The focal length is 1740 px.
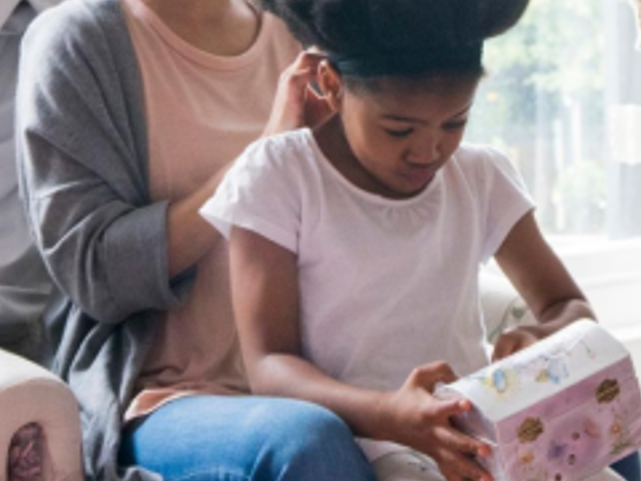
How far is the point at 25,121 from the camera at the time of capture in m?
1.76

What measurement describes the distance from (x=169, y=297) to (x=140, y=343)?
0.07 metres

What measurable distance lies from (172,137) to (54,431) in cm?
41

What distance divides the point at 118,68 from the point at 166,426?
395 millimetres

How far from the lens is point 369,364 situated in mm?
1599

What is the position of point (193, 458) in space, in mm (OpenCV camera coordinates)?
(-107, 184, 1509)

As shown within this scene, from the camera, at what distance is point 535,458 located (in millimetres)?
1401

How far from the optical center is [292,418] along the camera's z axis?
145 cm

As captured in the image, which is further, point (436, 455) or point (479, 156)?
point (479, 156)

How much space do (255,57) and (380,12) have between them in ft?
1.27

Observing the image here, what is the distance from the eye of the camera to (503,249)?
5.61 ft

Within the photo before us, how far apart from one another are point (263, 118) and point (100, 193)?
0.23 m

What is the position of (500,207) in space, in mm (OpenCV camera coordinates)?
(175, -32, 1684)

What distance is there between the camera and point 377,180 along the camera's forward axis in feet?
5.33

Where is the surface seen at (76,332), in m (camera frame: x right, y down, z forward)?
(-0.24, 0.09, 1.78)

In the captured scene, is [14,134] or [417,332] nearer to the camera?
[417,332]

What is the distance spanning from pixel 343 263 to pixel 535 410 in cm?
28

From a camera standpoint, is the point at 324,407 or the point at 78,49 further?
the point at 78,49

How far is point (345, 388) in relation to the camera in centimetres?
150

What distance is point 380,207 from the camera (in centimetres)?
161

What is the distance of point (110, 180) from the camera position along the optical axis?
68.3 inches
